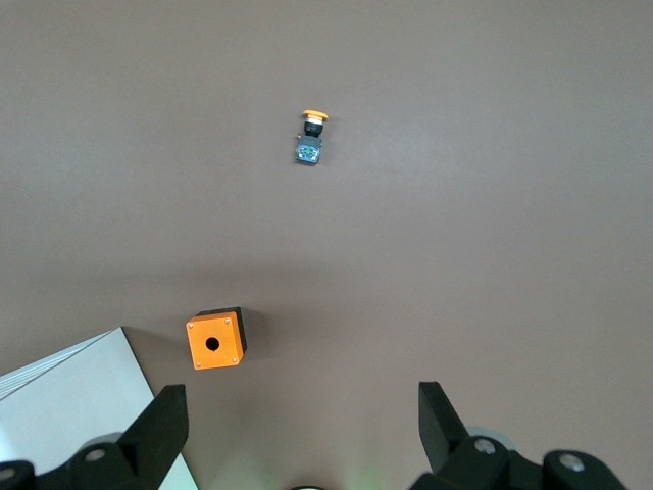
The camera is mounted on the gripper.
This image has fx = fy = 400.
Could you figure out which of the surface at (154, 156) and the surface at (471, 474) is farther away? Use a full sentence.

Out of the surface at (154, 156) and the surface at (471, 474), the one further from the camera is the surface at (154, 156).

How far back from the lens is the surface at (155, 433)? Use a full sentence.

The estimated depth of the surface at (155, 433) from the camera is 122 millimeters.

For this image, determine the depth of the surface at (355, 355). Use a full sentence.

The estimated depth of the surface at (355, 355) from the camera is 674 millimeters.

How far away from the viewer does the surface at (613, 158) sit? Use a full sentence.

The surface at (613, 158) has a depth from the camera of 627 millimeters.

Estimate how far from the lens the surface at (588, 384) is. Use a full sentence.

The surface at (588, 384) appears at a camera distance of 673 millimeters.

Is the surface at (442, 30) at less than 200 millimeters from the camera? Reply YES or NO.

NO.

